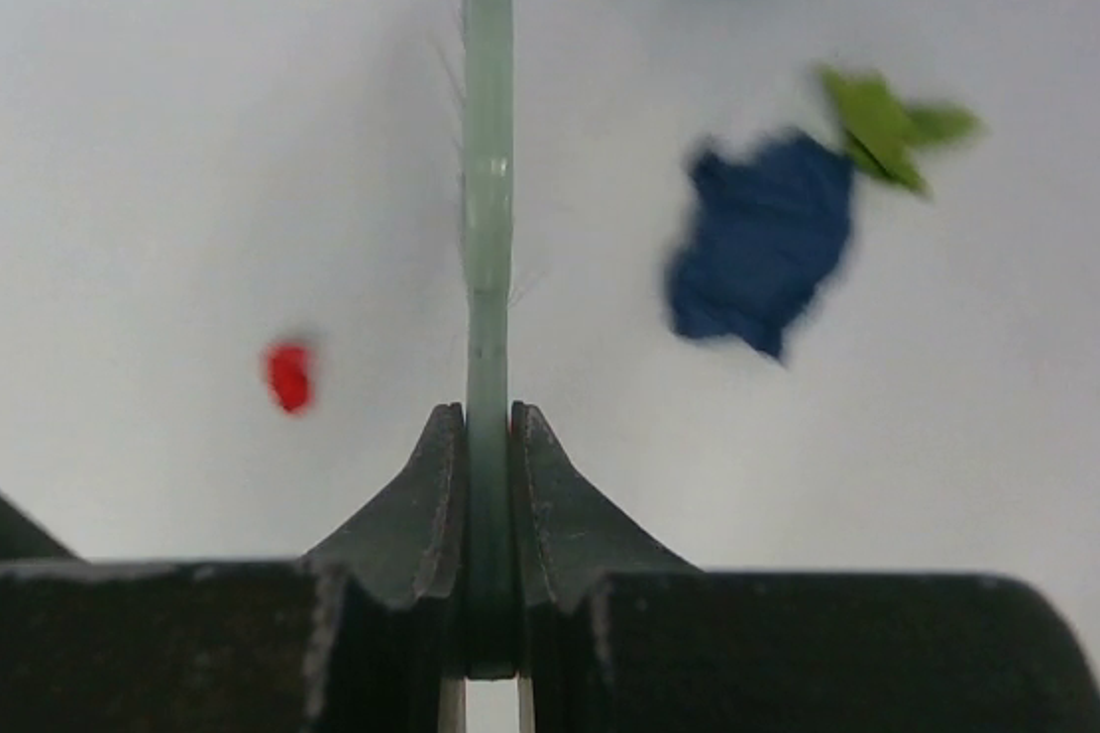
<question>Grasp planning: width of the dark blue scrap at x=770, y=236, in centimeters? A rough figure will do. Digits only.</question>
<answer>8</answer>
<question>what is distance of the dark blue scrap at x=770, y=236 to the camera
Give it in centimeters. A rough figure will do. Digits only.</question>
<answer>40</answer>
